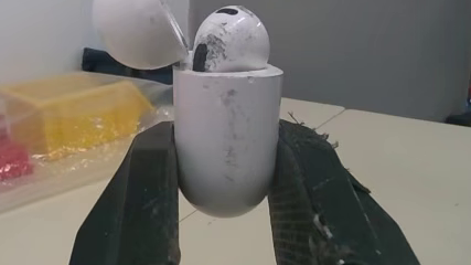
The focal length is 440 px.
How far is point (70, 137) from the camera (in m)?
0.49
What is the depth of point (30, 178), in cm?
43.8
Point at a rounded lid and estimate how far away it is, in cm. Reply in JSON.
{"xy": [139, 31], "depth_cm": 7.9}
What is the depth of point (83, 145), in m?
0.50
